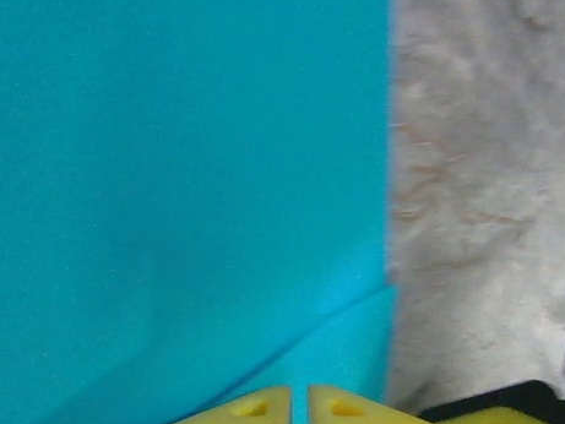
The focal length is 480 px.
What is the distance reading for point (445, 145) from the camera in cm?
14.4

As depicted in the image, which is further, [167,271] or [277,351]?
[277,351]

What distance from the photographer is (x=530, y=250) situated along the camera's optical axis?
0.689 ft

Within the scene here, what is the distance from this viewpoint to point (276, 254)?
99 mm

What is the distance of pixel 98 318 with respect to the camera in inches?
2.88

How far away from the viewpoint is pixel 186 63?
79 millimetres

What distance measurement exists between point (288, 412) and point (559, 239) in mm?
214

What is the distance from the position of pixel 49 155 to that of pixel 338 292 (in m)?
0.07

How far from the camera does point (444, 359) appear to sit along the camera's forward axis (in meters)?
0.17

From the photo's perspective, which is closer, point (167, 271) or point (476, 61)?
point (167, 271)

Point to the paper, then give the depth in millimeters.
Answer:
(139, 181), 75 millimeters

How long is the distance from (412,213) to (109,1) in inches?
3.75

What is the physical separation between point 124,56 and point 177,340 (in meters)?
0.05

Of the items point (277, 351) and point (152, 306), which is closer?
point (152, 306)

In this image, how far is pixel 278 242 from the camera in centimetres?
9.9

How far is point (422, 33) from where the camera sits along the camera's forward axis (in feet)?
0.42

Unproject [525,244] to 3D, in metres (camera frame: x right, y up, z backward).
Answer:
(0.105, -0.014, -0.205)

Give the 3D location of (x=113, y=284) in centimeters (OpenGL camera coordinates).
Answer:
(-2.6, -1.1, -7.4)
